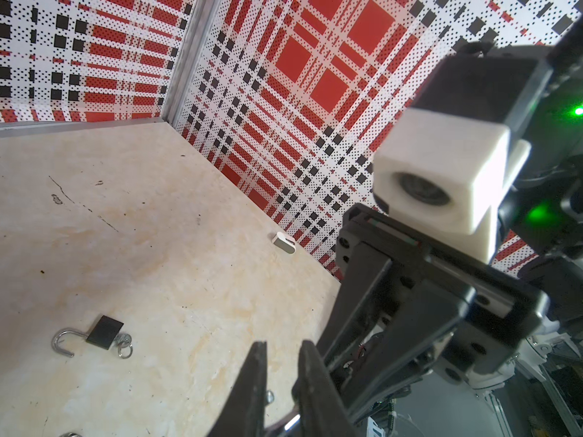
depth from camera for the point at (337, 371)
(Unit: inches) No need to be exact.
5 in

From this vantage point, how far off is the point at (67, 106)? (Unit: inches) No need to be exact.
20 in

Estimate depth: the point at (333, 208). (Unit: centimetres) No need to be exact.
71 cm

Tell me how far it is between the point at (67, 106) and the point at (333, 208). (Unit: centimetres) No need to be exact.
67 cm

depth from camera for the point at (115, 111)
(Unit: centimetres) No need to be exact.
60 cm

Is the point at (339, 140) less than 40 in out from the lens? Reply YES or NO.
YES

